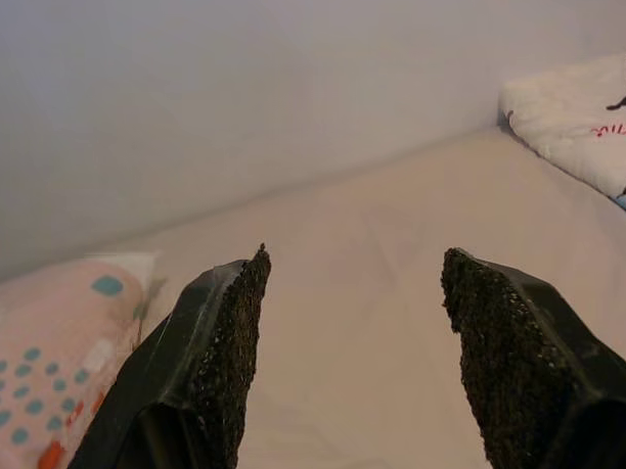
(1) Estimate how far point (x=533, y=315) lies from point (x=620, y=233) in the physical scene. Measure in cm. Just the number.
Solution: 60
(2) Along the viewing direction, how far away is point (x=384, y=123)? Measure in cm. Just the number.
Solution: 85
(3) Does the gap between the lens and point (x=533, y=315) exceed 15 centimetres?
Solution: no
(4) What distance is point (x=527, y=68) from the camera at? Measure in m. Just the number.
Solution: 0.84
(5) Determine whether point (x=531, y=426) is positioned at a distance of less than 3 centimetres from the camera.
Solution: no
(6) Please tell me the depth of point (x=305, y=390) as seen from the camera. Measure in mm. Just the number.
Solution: 473
